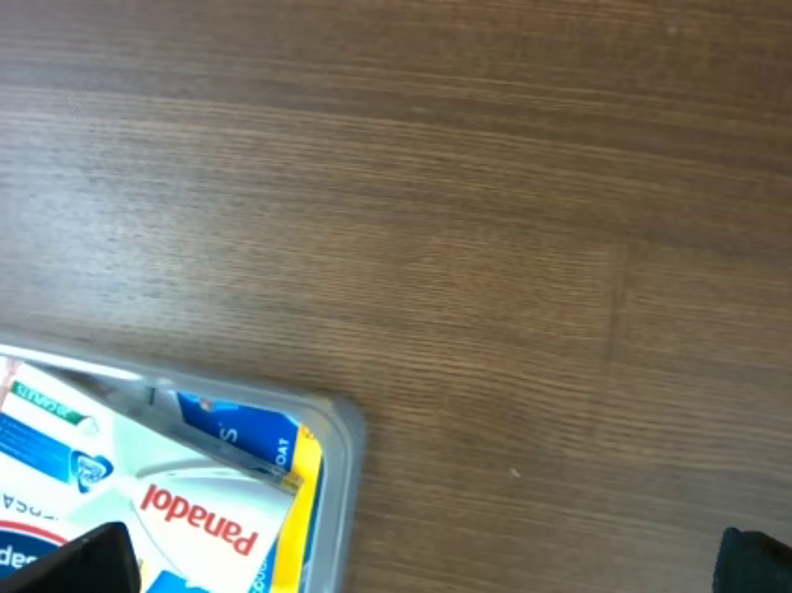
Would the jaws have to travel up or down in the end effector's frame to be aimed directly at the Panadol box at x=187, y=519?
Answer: down
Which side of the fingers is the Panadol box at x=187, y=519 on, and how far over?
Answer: 0.101 m left
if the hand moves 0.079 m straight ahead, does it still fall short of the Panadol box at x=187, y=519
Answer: yes
